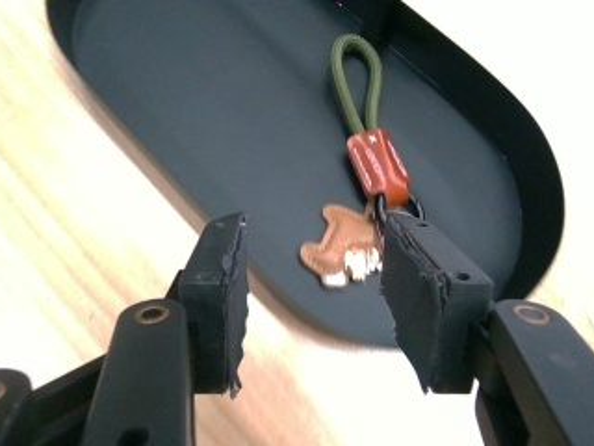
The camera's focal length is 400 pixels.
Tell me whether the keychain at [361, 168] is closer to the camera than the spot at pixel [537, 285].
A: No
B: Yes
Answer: A
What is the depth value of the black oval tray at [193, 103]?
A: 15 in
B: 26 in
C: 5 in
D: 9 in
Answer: D
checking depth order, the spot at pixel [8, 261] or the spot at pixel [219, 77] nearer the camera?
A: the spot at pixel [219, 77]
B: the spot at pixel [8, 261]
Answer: B
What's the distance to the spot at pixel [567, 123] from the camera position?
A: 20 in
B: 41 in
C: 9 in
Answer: C
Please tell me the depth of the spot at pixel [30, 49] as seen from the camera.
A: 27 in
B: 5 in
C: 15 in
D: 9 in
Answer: D
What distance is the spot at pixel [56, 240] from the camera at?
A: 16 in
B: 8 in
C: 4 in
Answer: B
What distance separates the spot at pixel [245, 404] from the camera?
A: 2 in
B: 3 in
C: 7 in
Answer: C
